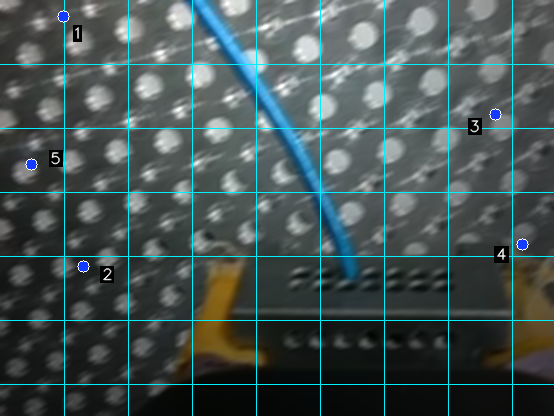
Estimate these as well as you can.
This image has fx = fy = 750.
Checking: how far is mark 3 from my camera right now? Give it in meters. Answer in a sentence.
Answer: The distance between the lens and mark 3 is 0.252 metres.
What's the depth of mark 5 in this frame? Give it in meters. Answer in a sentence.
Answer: The z-distance from the camera to mark 5 is 0.304 metres.
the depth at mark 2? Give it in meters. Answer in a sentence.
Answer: By my estimate, mark 2 is 0.312 metres from the camera.
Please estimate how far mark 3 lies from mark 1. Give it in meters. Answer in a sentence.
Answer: The 3D distance between mark 3 and mark 1 comes to 0.156 metres.
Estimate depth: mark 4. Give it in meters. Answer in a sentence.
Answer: Mark 4 has a depth from the camera of 0.263 metres.
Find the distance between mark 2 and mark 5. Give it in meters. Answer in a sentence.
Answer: The 3D distance between mark 2 and mark 5 comes to 0.044 metres.
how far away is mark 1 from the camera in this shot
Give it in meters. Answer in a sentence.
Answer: Seen from the camera, mark 1 lies at a depth of 0.281 metres.
